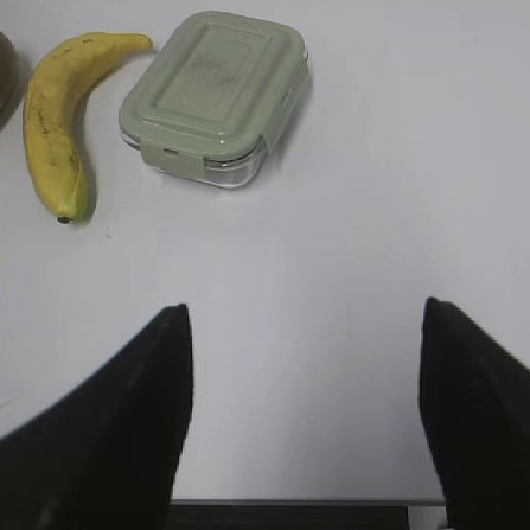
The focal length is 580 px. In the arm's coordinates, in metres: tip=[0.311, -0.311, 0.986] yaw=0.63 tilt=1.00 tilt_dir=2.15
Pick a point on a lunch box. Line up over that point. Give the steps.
Lunch box: pixel (216, 95)
Spot straight below the gripper: (268, 502)
Error right in the image ≈ -0.041 m
Error up in the image ≈ 0.249 m
Image right, in the arm's axes = (cos(yaw), sin(yaw)) = (cos(0.63), sin(0.63)) = (0.808, 0.589)
Image up, in the arm's axes = (-sin(yaw), cos(yaw)) = (-0.589, 0.808)
Move = error right × image right + error up × image up = -0.041 × (0.808, 0.589) + 0.249 × (-0.589, 0.808) = (-0.180, 0.177) m
Target = tip + move = (0.311, -0.311) + (-0.180, 0.177) = (0.131, -0.134) m
Distance to move = √((-0.180)² + 0.177²) = 0.252 m
Lined up before moving (within 0.02 m)? 0.252 ≥ 0.02, so no
